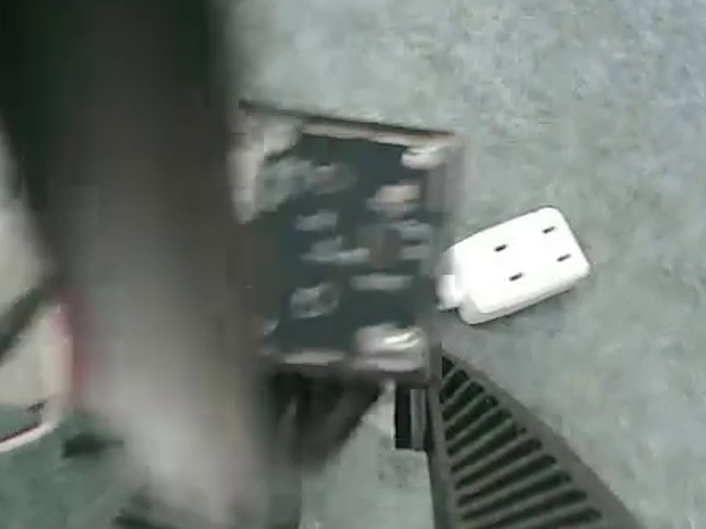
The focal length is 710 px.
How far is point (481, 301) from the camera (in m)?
0.260
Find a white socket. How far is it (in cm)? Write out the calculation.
Pixel: (515, 261)
Edges: (491, 228), (524, 307)
Size in pixels = √((524 - 491)² + (307 - 228)²) = 86 px
Physical size ≈ 3.3 cm
Distance = focal length × physical size / size in pixels = 710 × 3.3 / 86 = 27.2 cm
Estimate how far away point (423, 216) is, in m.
0.110
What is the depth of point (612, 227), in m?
0.298
